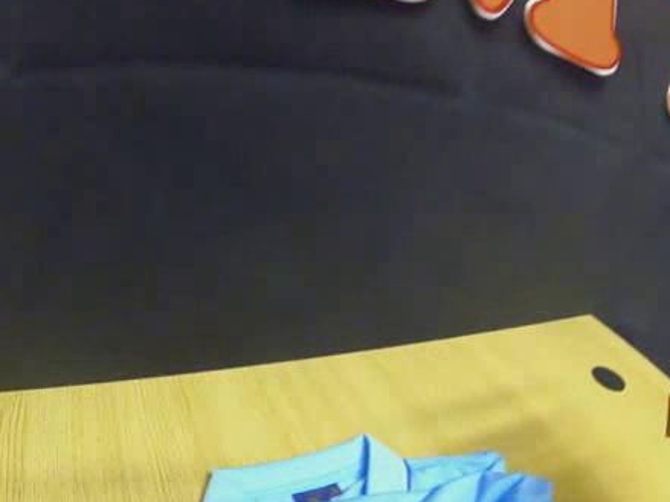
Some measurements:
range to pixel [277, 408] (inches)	17.2
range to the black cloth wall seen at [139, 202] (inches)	12.0
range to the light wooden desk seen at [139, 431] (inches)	14.7
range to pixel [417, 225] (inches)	16.6
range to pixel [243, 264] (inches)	14.8
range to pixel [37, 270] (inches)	11.8
